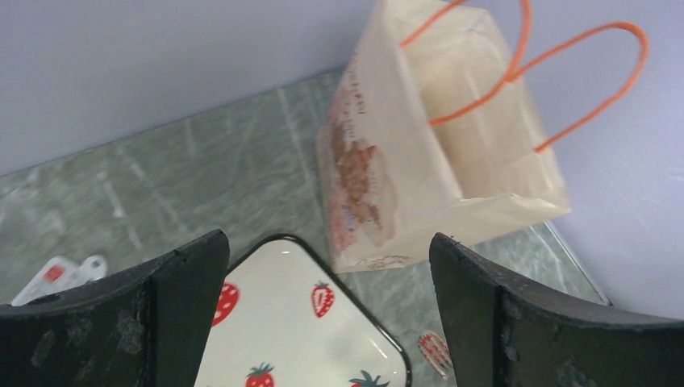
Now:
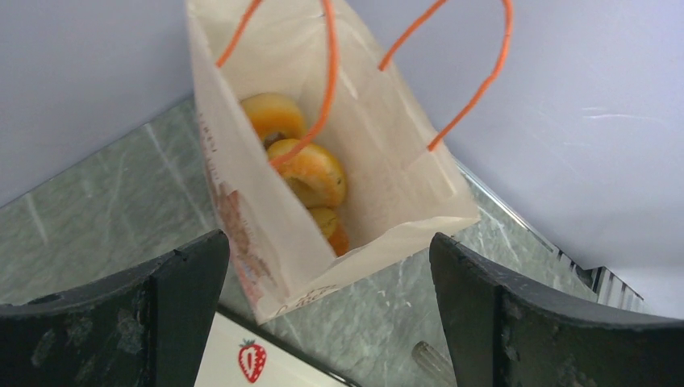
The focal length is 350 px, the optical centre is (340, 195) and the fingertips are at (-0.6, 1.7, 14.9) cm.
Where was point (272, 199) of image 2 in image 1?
[417, 152]
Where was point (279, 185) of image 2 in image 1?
[432, 140]
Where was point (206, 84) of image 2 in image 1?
[378, 59]
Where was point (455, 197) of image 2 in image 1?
[550, 193]
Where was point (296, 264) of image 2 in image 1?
[416, 207]
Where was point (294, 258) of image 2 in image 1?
[416, 202]
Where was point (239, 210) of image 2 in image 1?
[370, 163]
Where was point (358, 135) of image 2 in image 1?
[468, 133]
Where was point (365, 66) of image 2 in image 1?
[494, 76]
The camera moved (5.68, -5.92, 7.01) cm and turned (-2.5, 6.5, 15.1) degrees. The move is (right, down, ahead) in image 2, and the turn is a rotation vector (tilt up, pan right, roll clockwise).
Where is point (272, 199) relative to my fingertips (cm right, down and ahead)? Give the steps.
Match in image 1: (417, 152)
Lens distortion: small
Without the rotation = (417, 152) rotated by (2.5, -6.5, -15.1) degrees = (361, 124)
Parallax in x = 361 − 272 = 89 px
Pixels from centre = 361 − 340 = 21 px
Depth = (focal length × move right − pixels from centre × move ahead) ÷ parallax = (350 × 5.68 − 21 × 7.01) ÷ 89 = (1988 − 147.21) ÷ 89 = 1840.79 ÷ 89 = 20.7 cm
Right of the camera = (x − centre x) × depth ÷ focal length = (272 − 340) × 20.7 ÷ 350 = -4.0 cm
Down from the camera = (y − centre y) × depth ÷ focal length = (199 − 195) × 20.7 ÷ 350 = 0.2 cm
Offset = (right, down, depth) − fingertips = (-4.0, 0.2, 20.7) − (-0.6, 1.7, 14.9) = (-3.4, -1.5, 5.8) cm
Is that point where the fingertips would close? no
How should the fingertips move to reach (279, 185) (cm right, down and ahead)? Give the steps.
Match in image 1: (432, 140)
Lens distortion: small
Without the rotation = (432, 140) rotated by (2.5, -6.5, -15.1) degrees = (373, 109)
Parallax in x = 373 − 279 = 94 px
Pixels from centre = 373 − 340 = 33 px
Depth = (focal length × move right − pixels from centre × move ahead) ÷ parallax = (350 × 5.68 − 33 × 7.01) ÷ 94 = (1988 − 231.33) ÷ 94 = 1756.67 ÷ 94 = 18.7 cm
Right of the camera = (x − centre x) × depth ÷ focal length = (279 − 340) × 18.7 ÷ 350 = -3.3 cm
Down from the camera = (y − centre y) × depth ÷ focal length = (185 − 195) × 18.7 ÷ 350 = -0.5 cm
Offset = (right, down, depth) − fingertips = (-3.3, -0.5, 18.7) − (-0.6, 1.7, 14.9) = (-2.7, -2.2, 3.8) cm
Is that point where the fingertips would close? no
